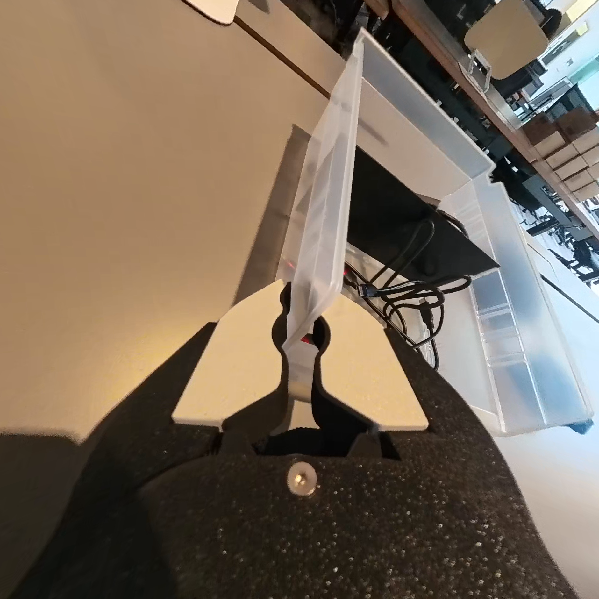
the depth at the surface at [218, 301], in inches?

6.8in.

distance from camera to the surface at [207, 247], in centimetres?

18.4cm.

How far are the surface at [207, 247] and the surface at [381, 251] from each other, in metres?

0.167m.

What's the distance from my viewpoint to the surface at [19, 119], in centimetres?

15.1cm.

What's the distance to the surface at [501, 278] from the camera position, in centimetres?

26.1cm.

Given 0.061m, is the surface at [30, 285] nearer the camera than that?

No.

